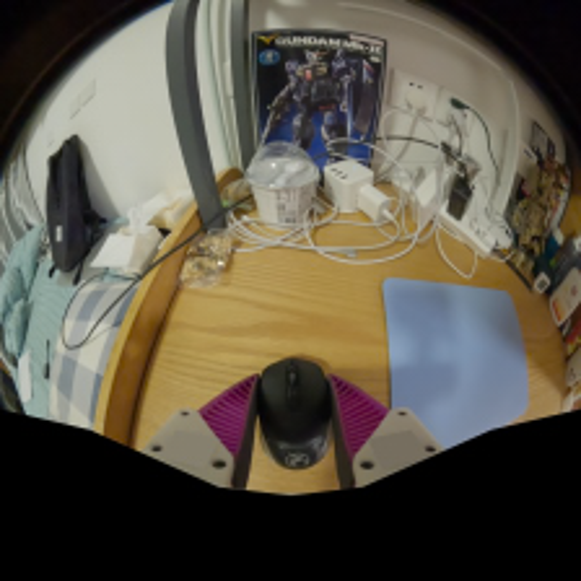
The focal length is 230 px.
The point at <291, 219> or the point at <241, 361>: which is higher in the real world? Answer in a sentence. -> The point at <291, 219> is higher.
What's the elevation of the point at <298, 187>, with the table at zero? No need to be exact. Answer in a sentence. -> It's 3 in up.
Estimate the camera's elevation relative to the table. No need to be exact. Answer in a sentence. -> It's 8 in up.
